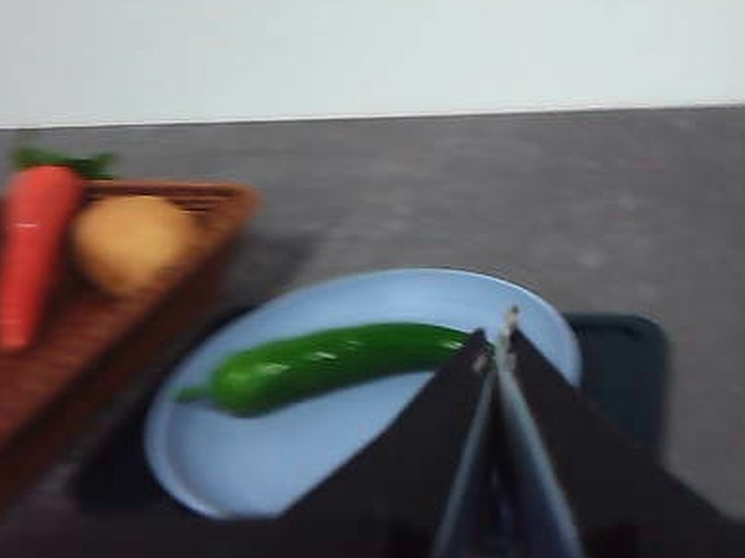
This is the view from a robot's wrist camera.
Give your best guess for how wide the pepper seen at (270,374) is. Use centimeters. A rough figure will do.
Probably around 3 cm.
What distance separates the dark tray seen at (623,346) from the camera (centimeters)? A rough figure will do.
Estimated at 46 cm.
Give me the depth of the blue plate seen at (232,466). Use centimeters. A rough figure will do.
Maybe 40 cm.
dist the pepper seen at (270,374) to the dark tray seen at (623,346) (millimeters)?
Around 182 mm, point to point.
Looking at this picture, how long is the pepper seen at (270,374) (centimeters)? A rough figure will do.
It's 14 cm long.
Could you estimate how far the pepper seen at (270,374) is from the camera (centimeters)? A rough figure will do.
Looks like 42 cm.
